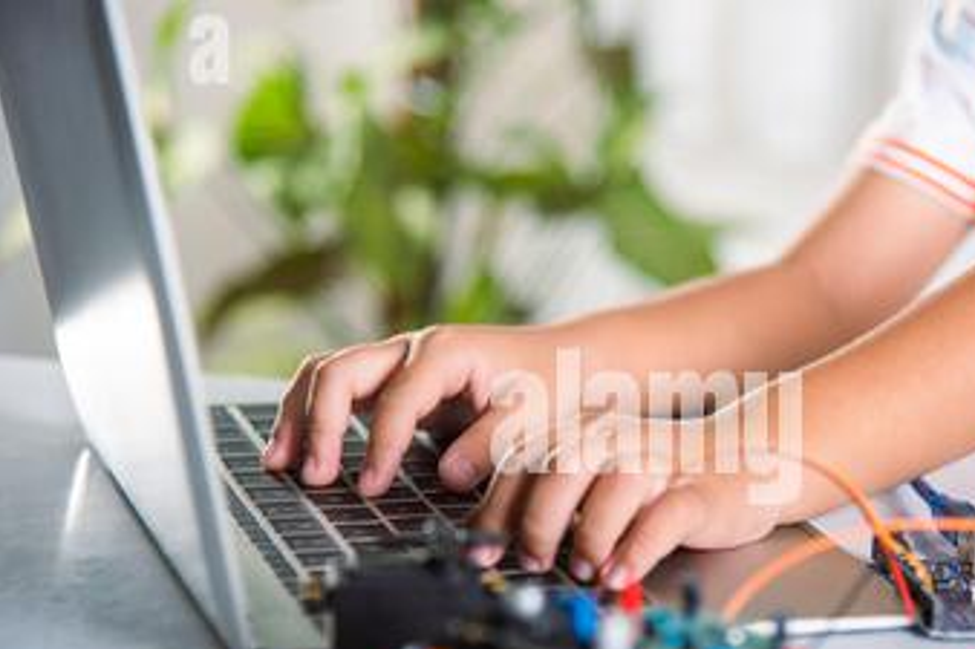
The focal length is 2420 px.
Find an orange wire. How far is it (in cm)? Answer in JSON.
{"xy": [829, 543], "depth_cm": 91.3}
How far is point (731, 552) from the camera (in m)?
0.91
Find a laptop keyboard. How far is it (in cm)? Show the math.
Position in the image: (336, 506)
Edge pixels: (223, 477), (566, 578)
Apparent size = √((566 − 223)² + (578 − 477)²) = 358 px
Real size ≈ 13.9 cm
Depth = focal length × real size ÷ apparent size = 2420 × 13.9 ÷ 358 = 94.0 cm
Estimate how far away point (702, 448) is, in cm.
91.4
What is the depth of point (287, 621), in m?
0.81
